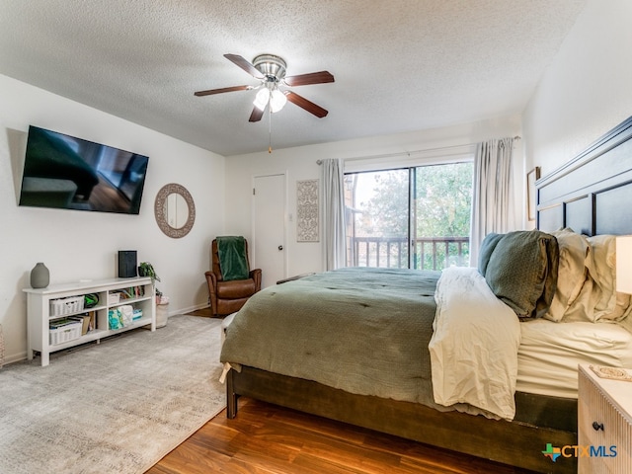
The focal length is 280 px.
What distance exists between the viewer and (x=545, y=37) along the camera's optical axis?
79.7 inches

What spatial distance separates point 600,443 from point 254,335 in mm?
1517

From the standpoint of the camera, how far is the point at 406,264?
4.11 m

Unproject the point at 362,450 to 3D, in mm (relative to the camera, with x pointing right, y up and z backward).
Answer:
(254, -1159, -1543)

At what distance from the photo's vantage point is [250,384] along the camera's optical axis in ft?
5.76

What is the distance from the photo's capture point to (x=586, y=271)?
1.33 m

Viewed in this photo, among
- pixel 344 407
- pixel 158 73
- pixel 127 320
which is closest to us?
pixel 344 407

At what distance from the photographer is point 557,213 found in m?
2.13

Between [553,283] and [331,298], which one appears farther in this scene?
[331,298]

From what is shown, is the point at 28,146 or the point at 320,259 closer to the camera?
the point at 28,146

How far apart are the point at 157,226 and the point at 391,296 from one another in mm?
3606

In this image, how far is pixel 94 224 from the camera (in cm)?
329

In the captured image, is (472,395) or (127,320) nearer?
(472,395)

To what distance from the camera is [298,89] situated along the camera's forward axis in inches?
110

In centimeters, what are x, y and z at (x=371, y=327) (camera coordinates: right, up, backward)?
(29, -47, -149)

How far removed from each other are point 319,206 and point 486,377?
11.7ft

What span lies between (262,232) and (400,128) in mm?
2750

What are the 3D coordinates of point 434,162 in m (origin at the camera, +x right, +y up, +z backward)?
(1.62, 1.02, -3.90)

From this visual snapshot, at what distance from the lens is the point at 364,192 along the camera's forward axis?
14.6ft

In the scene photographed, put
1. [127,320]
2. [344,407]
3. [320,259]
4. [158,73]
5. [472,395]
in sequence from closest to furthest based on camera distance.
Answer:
[472,395] → [344,407] → [158,73] → [127,320] → [320,259]

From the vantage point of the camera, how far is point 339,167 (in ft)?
14.3

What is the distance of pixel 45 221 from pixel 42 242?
21cm

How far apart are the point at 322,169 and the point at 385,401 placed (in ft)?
11.7
